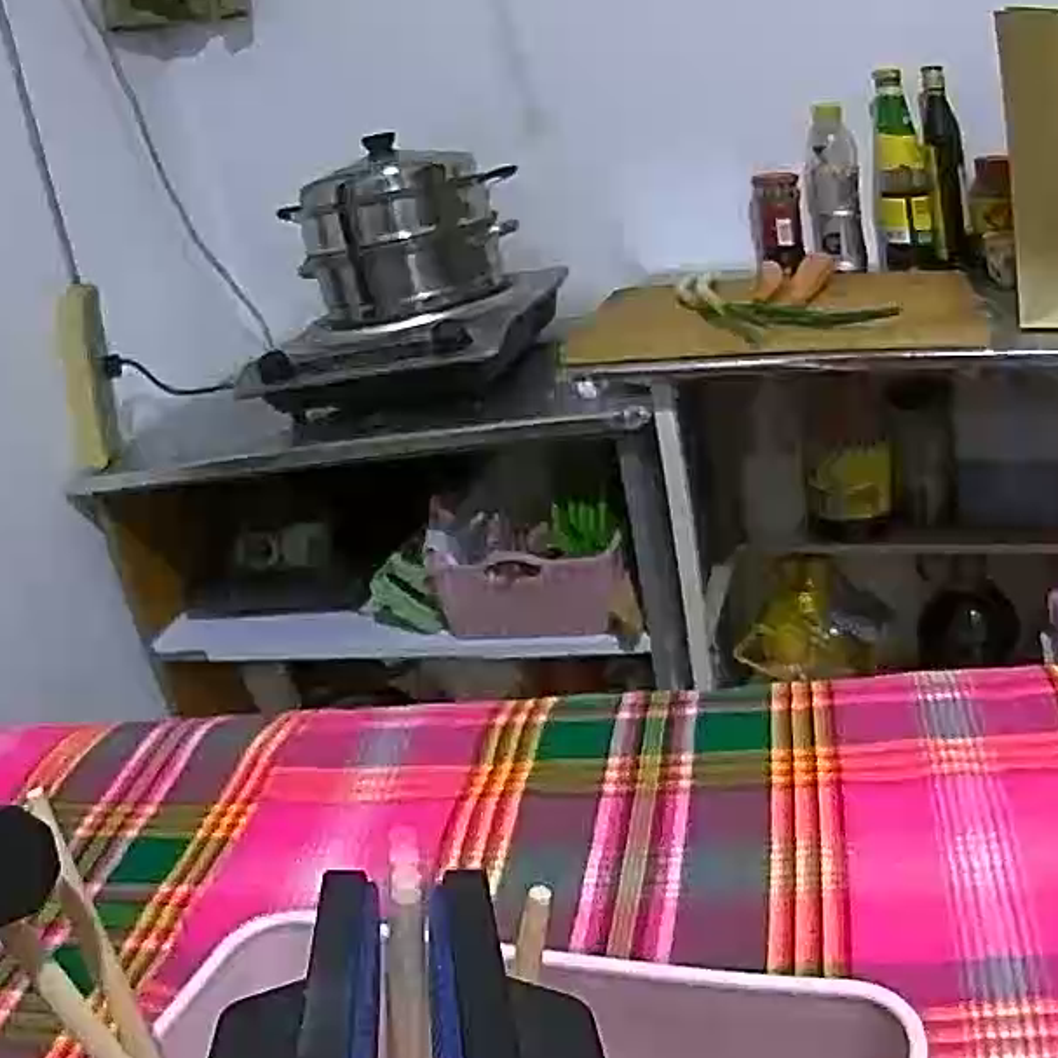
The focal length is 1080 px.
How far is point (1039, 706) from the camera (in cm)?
43.1
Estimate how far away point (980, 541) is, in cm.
120.1
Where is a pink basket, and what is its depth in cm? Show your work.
Location: (511, 595)
Endpoints: (436, 596), (619, 586)
Apparent span = √((619 - 436)² + (596 - 586)²) = 183 px
Real span ≈ 21.0 cm
Distance from the camera = focal length × real span / apparent span = 1080 × 21.0 / 183 = 123.9 cm
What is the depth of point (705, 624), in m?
1.148
